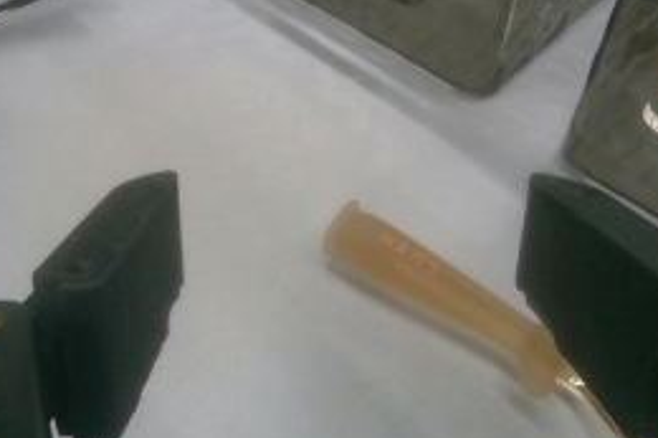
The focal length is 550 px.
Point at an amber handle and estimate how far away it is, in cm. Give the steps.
Position in the image: (436, 279)
Edge pixels: (334, 224), (559, 374)
Apparent size = √((559 − 334)² + (374 − 224)²) = 270 px
Physical size ≈ 7.8 cm
Depth = focal length × physical size ÷ apparent size = 550 × 7.8 ÷ 270 = 15.9 cm
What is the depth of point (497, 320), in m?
0.162
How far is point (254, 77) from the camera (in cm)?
25.2
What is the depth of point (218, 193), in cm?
21.3
